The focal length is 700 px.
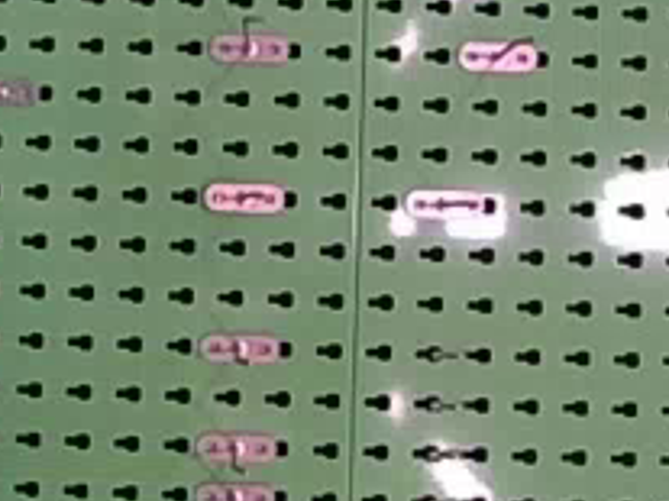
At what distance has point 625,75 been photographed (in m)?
0.844

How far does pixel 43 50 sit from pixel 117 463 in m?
0.495

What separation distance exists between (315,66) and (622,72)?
1.169 feet

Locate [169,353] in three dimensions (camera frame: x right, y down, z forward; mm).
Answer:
(-190, 119, 790)

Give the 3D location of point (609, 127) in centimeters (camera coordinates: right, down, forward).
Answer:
(31.4, -14.3, 84.4)

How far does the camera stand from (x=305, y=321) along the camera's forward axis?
80.9cm

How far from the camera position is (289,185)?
802 mm

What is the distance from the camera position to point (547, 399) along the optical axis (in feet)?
2.767

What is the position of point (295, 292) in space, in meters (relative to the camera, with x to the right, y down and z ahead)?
(-0.047, 0.048, 0.805)

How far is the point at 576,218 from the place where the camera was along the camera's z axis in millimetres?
841

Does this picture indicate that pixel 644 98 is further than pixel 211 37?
Yes

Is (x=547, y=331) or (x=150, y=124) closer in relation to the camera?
(x=150, y=124)

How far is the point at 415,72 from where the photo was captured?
2.678ft

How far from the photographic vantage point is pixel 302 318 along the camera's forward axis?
0.808m

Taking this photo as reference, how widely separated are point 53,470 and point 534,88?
710 mm

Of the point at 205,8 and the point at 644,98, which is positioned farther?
the point at 644,98

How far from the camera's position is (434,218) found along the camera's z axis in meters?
0.823

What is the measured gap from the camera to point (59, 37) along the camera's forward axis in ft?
2.517

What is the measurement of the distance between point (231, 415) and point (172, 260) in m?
0.190

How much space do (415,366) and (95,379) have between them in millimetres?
368

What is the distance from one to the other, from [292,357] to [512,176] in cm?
32.8
